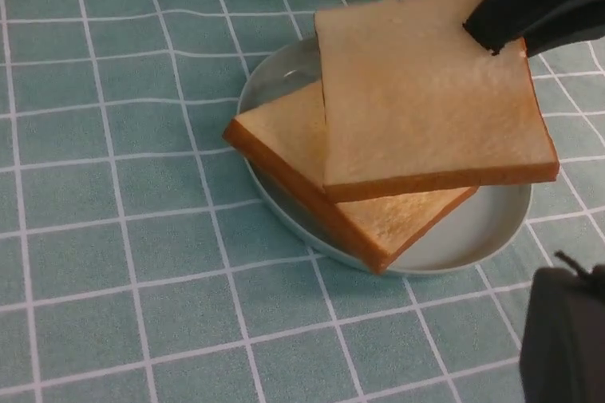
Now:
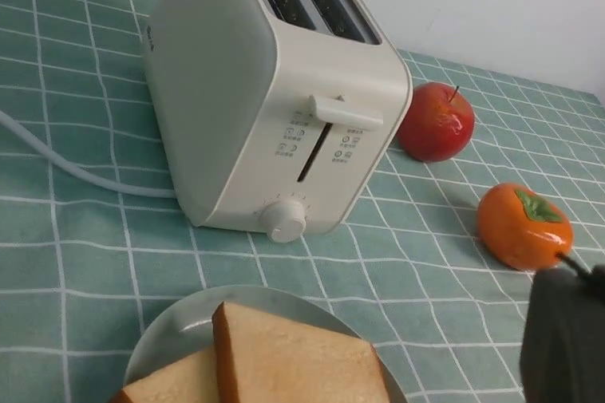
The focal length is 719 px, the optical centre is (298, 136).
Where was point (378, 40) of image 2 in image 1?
out of view
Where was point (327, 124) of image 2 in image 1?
out of view
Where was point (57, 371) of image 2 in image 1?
[179, 116]
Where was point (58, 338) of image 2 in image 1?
[175, 91]
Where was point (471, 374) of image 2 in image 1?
[580, 100]
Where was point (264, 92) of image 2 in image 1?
out of view
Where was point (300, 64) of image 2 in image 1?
out of view
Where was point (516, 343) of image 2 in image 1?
out of view
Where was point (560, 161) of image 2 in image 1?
out of view
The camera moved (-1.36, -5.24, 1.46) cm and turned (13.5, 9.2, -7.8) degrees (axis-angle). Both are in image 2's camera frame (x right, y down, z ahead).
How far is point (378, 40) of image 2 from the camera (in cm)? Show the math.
Match in image 1: out of view, so can't triangulate
Estimated depth ≈ 47.9 cm
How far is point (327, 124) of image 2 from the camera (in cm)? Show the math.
Match in image 1: out of view, so can't triangulate
Estimated depth ≈ 45.8 cm
